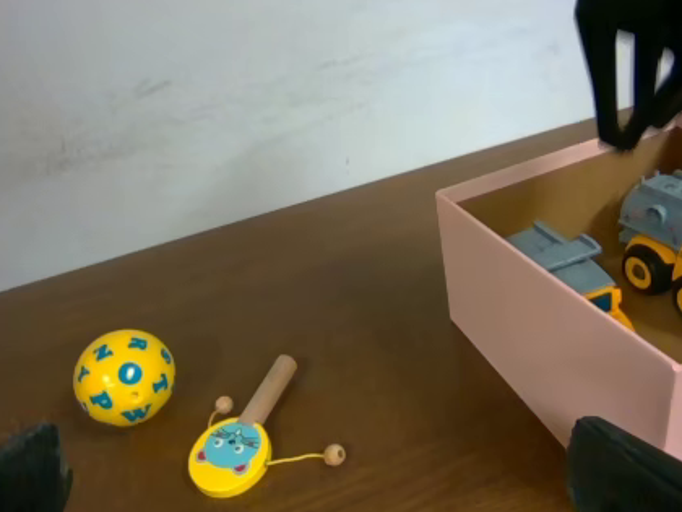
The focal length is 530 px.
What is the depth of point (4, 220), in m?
0.570
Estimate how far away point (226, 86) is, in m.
0.557
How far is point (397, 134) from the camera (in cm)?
61.7
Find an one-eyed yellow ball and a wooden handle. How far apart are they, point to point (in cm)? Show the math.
One-eyed yellow ball: at (127, 364), depth: about 33.1 cm
Wooden handle: at (275, 382), depth: about 35.0 cm
Difference in the image plane: about 9.3 cm
Depth difference = 35.0 - 33.1 = 1.9 cm
Straight-line distance = sqrt(difference in the image plane^2 + depth difference^2) = sqrt(9.3^2 + 1.9^2) = 9.5 cm
